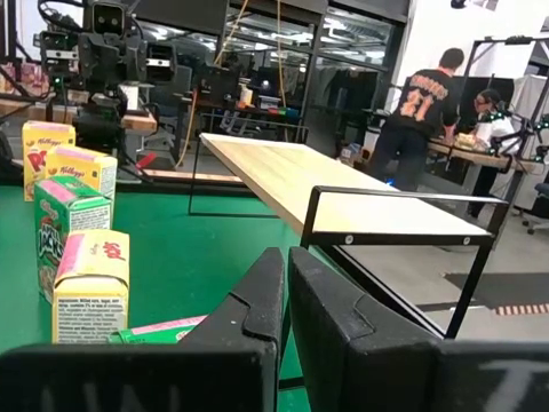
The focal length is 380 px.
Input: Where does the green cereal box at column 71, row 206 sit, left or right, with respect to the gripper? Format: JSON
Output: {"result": "left"}
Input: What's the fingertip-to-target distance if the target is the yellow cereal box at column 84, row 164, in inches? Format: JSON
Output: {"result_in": 16.1}
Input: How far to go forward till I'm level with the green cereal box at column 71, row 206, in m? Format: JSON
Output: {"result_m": 0.199}
